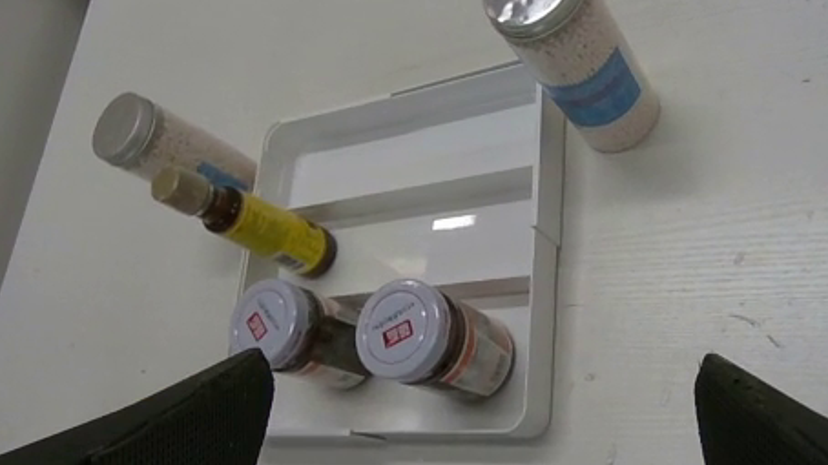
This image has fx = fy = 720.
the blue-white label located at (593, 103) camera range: 17.6in
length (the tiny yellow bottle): 6.0in
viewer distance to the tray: 22.3in
